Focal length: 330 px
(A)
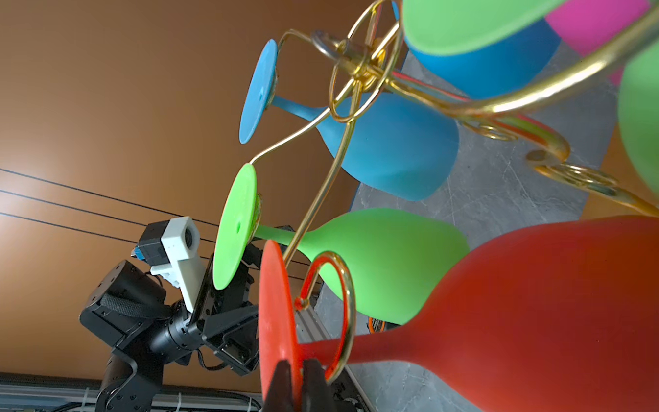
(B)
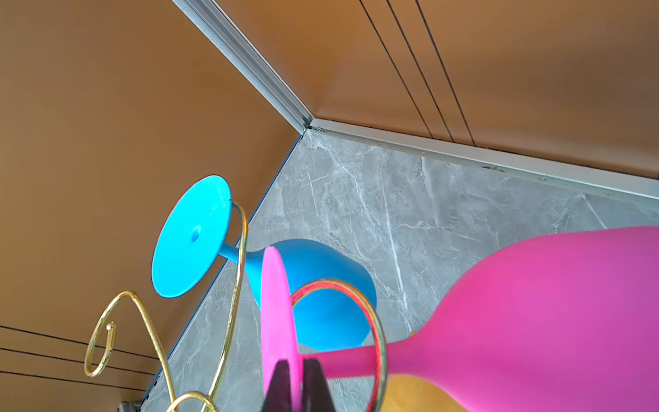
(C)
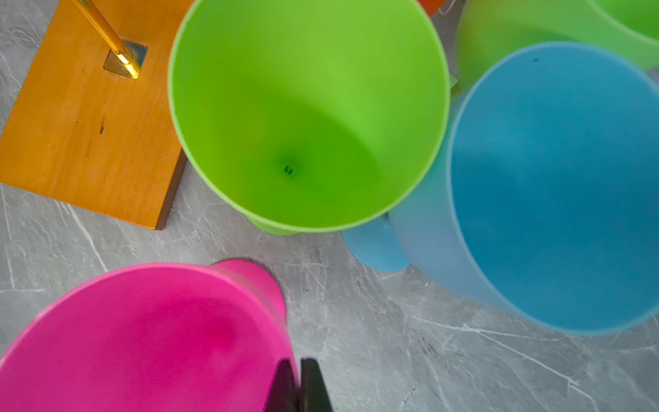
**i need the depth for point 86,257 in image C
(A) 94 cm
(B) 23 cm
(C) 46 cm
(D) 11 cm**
B

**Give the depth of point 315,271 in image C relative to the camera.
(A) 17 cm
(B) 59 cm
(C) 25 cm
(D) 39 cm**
C

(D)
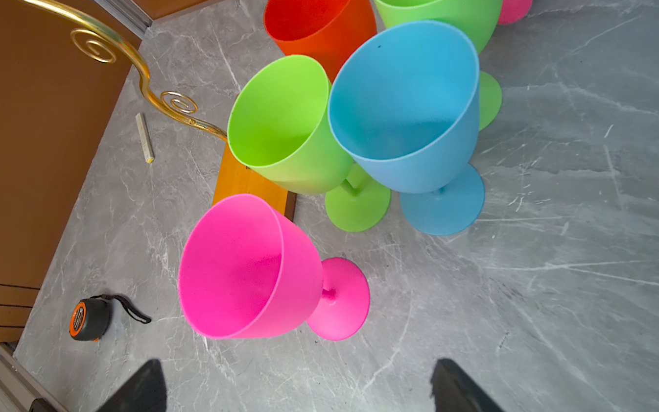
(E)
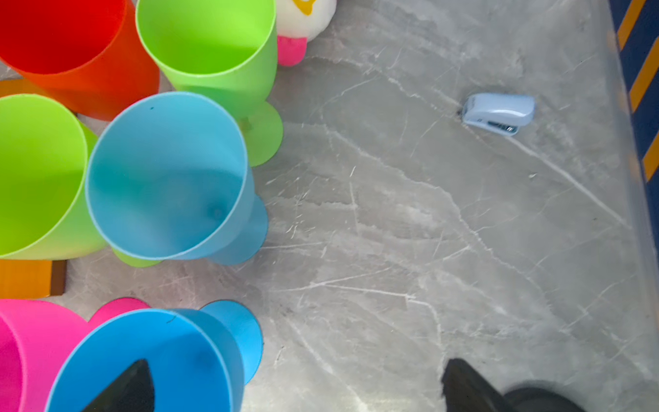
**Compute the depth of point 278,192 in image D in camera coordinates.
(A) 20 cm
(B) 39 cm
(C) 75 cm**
B

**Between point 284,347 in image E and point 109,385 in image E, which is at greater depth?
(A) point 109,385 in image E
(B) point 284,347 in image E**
B

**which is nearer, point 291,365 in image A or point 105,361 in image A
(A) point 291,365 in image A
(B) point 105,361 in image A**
A

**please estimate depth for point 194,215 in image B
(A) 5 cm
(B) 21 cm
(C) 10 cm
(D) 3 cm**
B

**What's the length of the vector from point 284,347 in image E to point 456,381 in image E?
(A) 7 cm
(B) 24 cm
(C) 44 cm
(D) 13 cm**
B

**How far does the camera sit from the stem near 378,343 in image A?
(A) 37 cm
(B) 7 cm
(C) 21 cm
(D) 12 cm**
D

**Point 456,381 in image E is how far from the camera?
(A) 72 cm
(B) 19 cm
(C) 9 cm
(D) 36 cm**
C

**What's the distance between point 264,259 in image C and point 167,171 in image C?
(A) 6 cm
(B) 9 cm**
B

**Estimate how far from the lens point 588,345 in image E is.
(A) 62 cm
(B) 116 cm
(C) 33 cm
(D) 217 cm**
C

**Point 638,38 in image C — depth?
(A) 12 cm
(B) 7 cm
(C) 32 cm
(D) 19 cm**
A

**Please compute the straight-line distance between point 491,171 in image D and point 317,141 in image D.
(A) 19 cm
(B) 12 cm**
A

